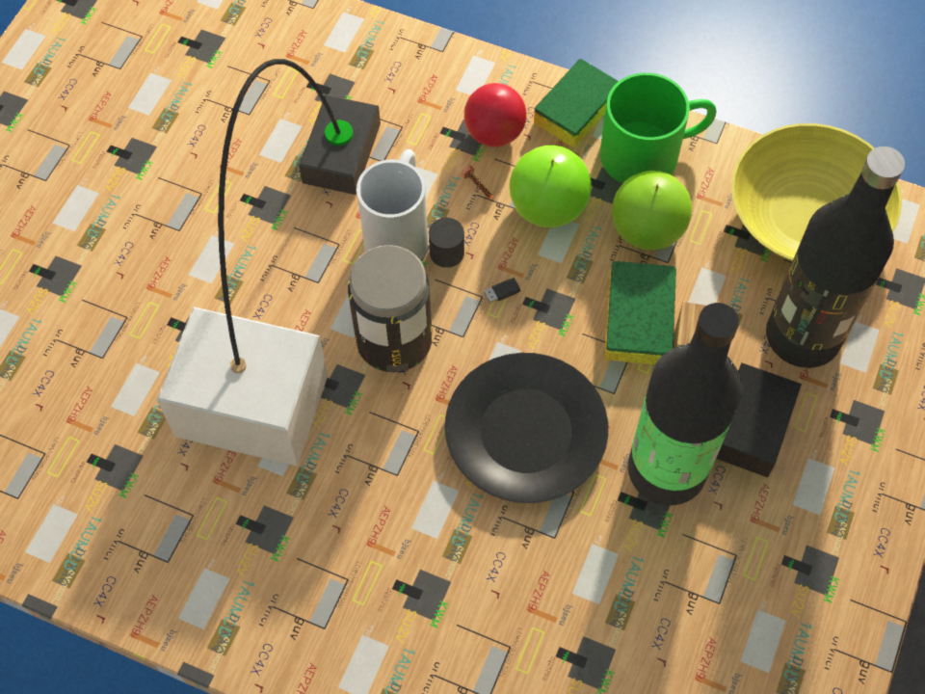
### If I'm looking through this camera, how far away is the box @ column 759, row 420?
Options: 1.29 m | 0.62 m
1.29 m

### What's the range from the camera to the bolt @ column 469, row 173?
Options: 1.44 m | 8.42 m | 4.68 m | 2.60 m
1.44 m

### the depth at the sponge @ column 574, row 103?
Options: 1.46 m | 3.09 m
1.46 m

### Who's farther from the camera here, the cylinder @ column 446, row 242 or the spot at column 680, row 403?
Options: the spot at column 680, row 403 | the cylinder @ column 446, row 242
the cylinder @ column 446, row 242

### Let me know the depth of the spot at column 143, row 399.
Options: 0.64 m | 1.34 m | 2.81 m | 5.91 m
1.34 m

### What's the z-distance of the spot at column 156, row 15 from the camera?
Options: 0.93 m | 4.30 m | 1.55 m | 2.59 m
1.55 m

